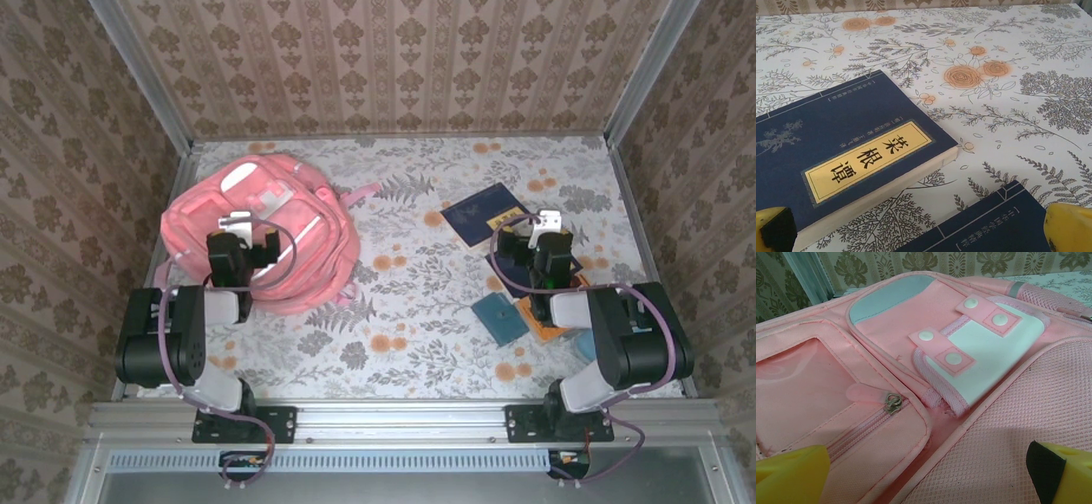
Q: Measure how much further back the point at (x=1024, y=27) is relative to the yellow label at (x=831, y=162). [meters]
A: 0.17m.
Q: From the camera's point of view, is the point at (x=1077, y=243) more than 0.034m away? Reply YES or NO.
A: YES.
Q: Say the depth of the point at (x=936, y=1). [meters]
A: 0.42m.
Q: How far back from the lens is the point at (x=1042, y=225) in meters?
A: 0.16m.
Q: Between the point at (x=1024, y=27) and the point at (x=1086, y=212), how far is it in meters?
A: 0.33m.
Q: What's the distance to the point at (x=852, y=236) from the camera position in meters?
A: 0.17m.
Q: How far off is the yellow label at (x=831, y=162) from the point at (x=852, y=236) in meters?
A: 0.05m.
